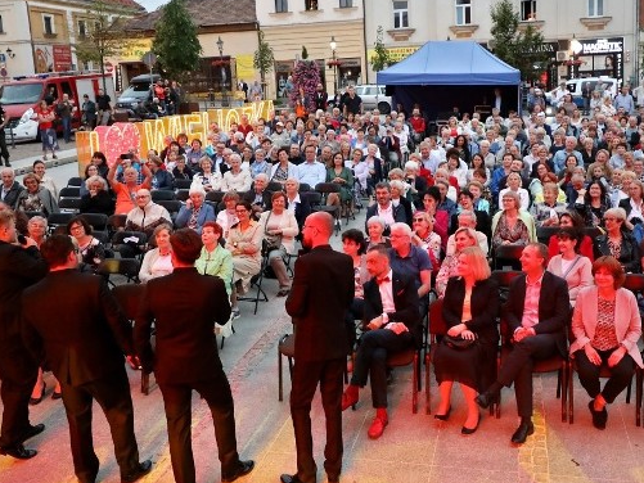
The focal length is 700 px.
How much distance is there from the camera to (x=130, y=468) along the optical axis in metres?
4.71

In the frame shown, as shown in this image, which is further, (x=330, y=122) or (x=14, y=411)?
(x=330, y=122)

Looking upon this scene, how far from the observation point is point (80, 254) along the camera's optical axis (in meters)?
7.54

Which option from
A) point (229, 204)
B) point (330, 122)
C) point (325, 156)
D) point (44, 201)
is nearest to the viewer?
point (229, 204)

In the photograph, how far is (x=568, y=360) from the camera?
513 cm

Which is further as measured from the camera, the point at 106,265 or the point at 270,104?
the point at 270,104

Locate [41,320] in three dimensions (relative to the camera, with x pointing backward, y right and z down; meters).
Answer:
(-4.35, -1.65, 0.46)

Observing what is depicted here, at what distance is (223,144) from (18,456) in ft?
31.5

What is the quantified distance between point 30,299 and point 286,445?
197cm

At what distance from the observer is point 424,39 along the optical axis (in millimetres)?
36016

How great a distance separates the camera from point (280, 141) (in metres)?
14.9

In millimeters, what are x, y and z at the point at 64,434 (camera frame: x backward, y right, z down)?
(-5475, -1894, 1428)

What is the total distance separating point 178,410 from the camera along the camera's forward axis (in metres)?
4.23

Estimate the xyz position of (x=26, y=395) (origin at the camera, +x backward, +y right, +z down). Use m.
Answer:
(-5.13, -2.04, 1.06)

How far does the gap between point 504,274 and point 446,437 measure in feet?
6.18

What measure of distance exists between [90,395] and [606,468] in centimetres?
330

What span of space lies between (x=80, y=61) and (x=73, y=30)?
8604 millimetres

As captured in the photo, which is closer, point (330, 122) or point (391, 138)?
point (391, 138)

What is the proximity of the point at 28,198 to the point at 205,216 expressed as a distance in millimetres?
2970

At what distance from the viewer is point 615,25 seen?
110 ft

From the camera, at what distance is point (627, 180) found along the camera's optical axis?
27.0 feet

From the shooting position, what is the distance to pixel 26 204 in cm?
1008

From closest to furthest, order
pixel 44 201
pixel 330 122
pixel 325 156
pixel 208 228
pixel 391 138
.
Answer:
pixel 208 228 → pixel 44 201 → pixel 325 156 → pixel 391 138 → pixel 330 122
